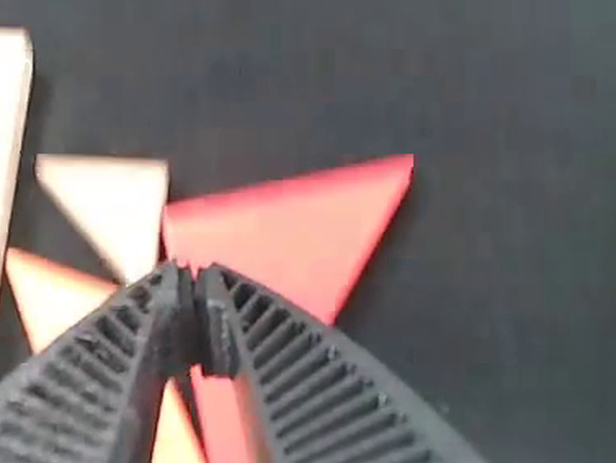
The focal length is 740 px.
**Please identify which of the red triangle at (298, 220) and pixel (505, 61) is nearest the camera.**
the red triangle at (298, 220)

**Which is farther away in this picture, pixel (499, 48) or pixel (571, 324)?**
pixel (499, 48)

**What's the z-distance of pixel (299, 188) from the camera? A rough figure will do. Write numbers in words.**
twenty centimetres

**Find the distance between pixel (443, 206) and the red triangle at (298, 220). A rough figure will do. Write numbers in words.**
four centimetres

